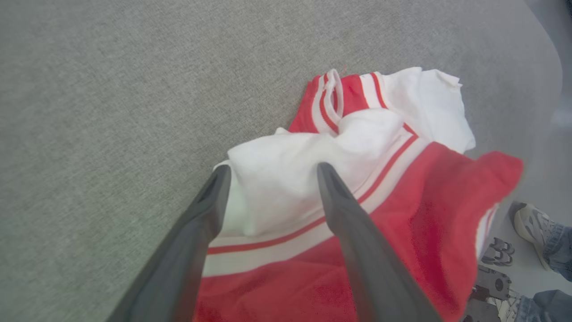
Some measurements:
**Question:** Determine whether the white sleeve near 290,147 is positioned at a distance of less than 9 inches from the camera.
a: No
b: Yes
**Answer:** b

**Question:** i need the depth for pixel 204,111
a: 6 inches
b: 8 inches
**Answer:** a

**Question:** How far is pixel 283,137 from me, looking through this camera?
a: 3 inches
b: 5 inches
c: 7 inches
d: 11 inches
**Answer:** b

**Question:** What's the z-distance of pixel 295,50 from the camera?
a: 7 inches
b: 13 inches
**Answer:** a

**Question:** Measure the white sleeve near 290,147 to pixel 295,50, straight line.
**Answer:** 4 inches

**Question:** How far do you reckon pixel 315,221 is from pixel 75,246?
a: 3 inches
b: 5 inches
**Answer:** b

